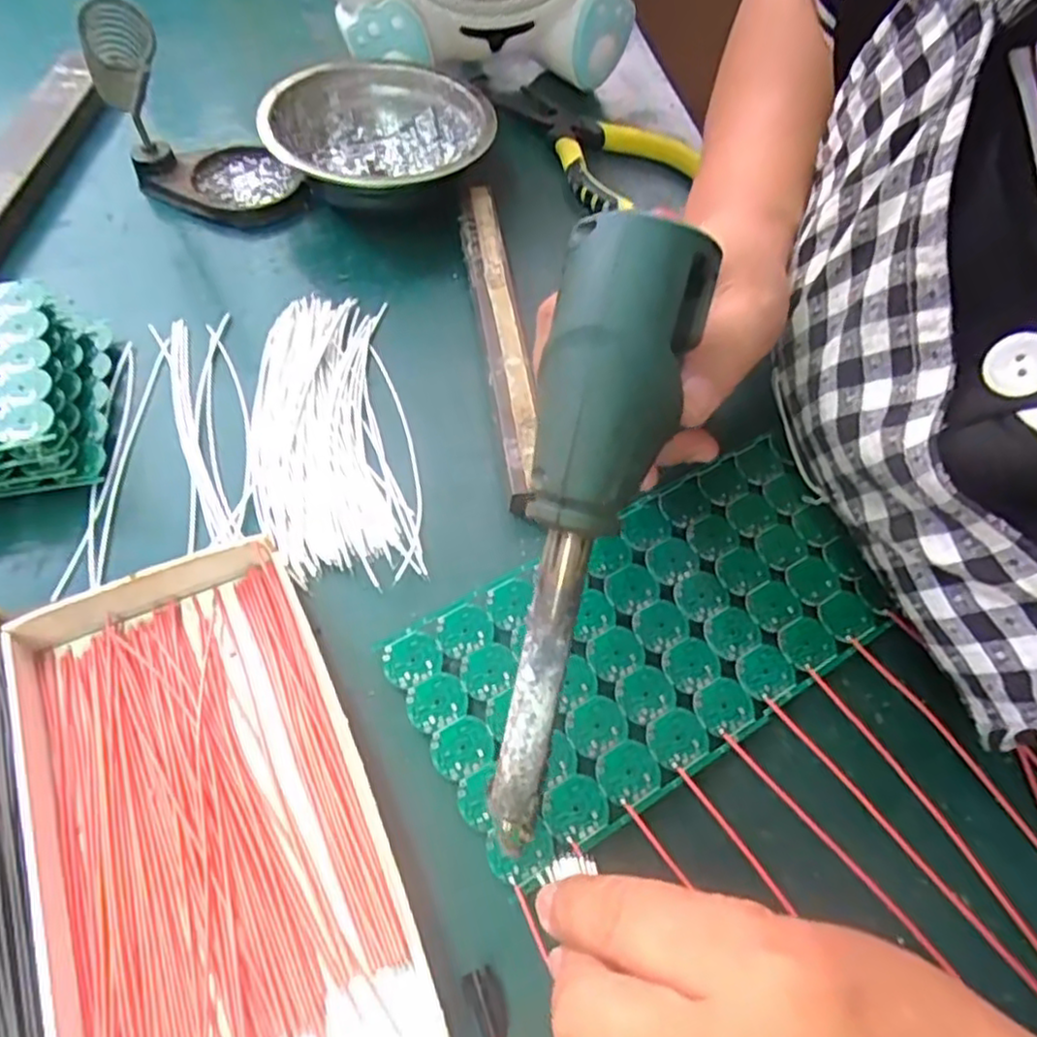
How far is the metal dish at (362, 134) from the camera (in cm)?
39.1
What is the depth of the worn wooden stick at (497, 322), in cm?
33.8
